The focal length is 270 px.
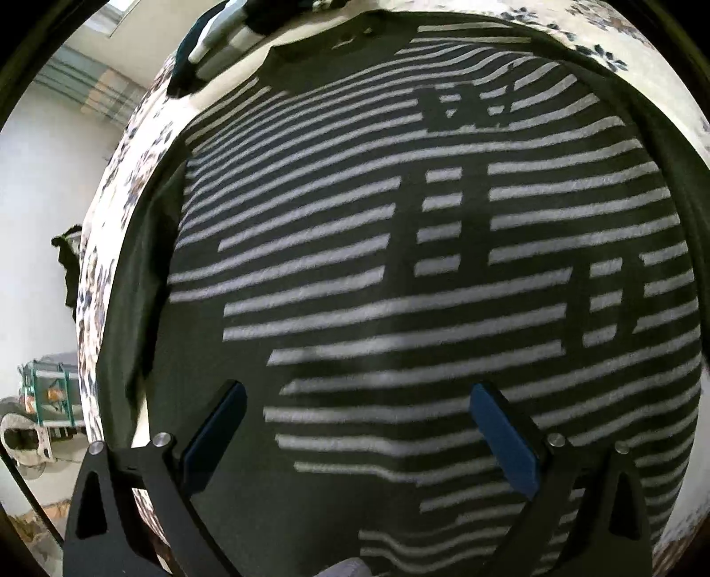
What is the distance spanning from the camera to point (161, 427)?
187 mm

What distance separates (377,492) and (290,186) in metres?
0.21

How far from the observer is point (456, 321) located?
0.432 ft

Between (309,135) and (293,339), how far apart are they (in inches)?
6.12

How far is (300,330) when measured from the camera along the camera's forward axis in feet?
0.53

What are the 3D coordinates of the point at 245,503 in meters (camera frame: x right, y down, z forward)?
(-0.089, 0.150, 0.148)

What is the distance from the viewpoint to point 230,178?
208 millimetres

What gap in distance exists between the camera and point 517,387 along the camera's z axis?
0.12 meters

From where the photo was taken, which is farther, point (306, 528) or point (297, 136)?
point (297, 136)

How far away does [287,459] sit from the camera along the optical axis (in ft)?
0.48

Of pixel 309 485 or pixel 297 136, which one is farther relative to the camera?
pixel 297 136

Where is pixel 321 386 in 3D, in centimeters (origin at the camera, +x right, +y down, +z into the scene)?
(-2.5, 4.9, 14.9)

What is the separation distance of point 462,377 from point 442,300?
40 mm

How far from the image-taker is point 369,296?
149mm

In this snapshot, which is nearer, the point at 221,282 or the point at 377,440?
the point at 377,440

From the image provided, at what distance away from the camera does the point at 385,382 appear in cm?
13.8

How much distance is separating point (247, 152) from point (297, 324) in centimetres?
16.9

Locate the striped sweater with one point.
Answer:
(400, 267)
